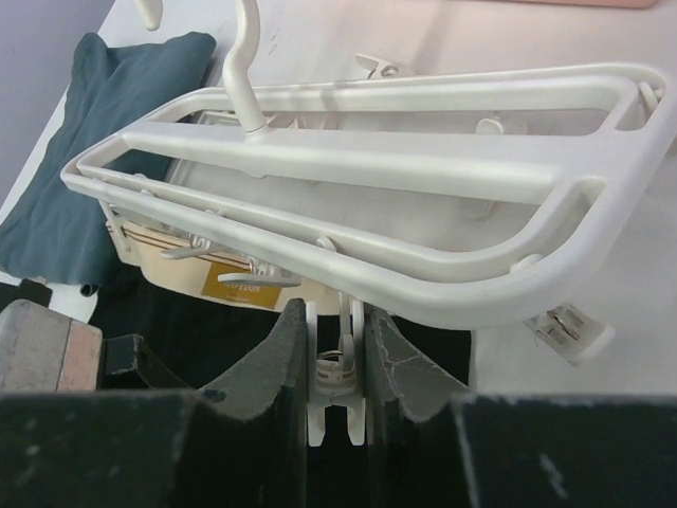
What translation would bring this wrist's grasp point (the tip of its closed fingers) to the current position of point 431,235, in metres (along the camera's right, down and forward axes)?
(0.034, -0.024, 0.017)

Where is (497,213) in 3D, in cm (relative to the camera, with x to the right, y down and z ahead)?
(5.6, -1.4, 16.1)

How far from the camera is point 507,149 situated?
147 millimetres

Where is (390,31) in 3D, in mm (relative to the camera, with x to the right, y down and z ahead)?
(37, -157, 322)

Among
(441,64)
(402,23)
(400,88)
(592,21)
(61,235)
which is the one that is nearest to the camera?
(400,88)

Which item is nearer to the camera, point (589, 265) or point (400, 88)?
point (589, 265)

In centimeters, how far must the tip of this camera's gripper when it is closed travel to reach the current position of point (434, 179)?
5.6

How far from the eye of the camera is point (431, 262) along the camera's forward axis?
0.125 meters

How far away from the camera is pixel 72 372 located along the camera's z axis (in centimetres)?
16.5

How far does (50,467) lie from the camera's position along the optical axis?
31mm

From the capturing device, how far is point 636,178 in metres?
0.119

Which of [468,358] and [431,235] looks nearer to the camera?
[431,235]

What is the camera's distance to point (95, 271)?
0.368m

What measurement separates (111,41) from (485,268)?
587 mm

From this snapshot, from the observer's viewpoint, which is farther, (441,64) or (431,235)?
(441,64)

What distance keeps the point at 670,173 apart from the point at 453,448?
22.9 cm

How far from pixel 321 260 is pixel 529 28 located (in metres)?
0.220

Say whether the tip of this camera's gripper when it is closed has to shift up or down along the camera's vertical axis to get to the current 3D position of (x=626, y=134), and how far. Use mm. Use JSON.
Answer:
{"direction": "up", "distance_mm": 52}

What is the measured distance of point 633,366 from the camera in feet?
0.623

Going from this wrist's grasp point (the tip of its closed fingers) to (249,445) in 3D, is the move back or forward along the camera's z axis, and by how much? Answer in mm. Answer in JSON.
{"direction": "back", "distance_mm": 102}

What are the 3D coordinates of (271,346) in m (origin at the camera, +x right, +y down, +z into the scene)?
(-0.015, 0.020, 0.101)

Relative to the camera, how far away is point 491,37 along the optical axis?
27.8 cm

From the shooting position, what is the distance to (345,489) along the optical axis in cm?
23.2

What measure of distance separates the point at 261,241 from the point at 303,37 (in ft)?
0.890

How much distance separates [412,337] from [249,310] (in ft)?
0.377

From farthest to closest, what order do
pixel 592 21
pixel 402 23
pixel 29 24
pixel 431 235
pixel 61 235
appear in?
pixel 29 24 > pixel 61 235 > pixel 402 23 > pixel 592 21 > pixel 431 235

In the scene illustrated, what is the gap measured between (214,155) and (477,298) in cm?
17.7
